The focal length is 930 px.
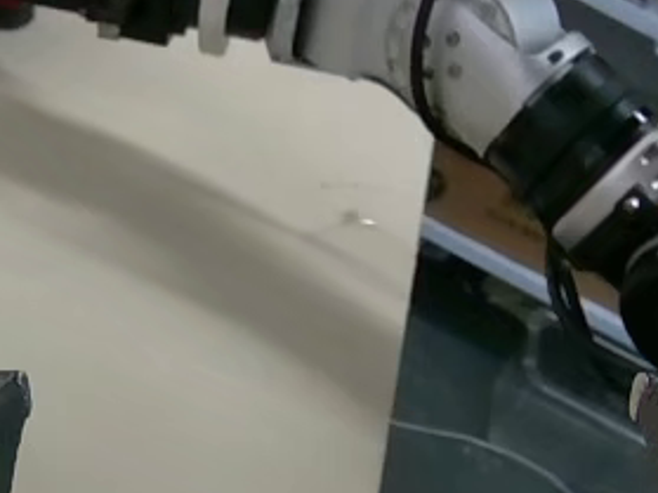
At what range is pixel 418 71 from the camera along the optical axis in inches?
14.68

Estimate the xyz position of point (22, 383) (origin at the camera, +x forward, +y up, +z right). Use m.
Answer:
(0.098, -0.015, -0.033)

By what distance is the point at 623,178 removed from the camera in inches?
14.12

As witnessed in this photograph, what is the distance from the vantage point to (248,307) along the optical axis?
384mm

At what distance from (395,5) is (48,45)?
217mm

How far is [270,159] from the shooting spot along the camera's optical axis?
49.9 centimetres

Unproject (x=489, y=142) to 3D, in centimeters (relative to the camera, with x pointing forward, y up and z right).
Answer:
(37.4, 4.0, 6.2)

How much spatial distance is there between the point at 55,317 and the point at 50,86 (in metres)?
0.18

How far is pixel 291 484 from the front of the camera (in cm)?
31.2

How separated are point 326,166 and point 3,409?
1.431 feet

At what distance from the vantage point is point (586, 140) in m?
0.36

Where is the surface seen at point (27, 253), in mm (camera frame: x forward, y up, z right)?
(353, -3, -117)

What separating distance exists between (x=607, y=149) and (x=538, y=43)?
0.05m

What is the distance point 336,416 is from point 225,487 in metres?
0.07

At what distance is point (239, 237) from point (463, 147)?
0.11 m

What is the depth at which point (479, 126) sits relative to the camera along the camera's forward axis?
1.221ft

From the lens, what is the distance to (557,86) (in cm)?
36.1

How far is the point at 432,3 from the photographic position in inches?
14.41
